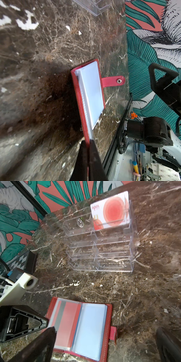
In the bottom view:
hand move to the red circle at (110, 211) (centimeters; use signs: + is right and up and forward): (1.5, 10.5, 20.5)
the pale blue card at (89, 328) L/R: left
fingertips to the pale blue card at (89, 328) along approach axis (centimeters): 8.6
